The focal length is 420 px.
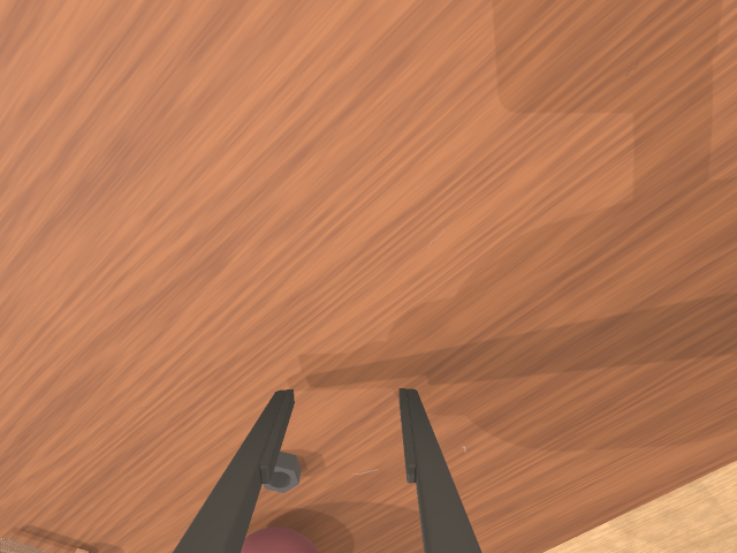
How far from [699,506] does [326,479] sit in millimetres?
2037

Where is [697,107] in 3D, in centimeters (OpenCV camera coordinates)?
(8.1, -4.1, 10.3)

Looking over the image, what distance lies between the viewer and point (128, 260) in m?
0.12

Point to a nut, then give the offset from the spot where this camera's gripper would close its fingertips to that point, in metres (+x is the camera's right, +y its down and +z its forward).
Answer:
[282, 479], offset (-0.025, 0.038, 0.022)

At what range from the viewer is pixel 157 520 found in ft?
0.56

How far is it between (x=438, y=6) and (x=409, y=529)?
186 millimetres

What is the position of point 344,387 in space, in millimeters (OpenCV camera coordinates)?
(-8, 37, 142)

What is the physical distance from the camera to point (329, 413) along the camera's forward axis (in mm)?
147

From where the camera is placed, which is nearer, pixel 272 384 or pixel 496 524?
pixel 272 384

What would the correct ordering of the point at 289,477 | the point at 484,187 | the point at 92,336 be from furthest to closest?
the point at 289,477, the point at 92,336, the point at 484,187

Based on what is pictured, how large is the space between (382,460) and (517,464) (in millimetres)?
51

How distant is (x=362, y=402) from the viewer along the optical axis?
145mm

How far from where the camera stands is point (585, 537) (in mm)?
1648

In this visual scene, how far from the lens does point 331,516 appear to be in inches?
6.79

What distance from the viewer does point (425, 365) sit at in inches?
5.44

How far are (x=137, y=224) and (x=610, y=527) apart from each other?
2053 mm

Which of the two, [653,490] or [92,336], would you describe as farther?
[653,490]

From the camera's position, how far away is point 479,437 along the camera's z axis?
153mm
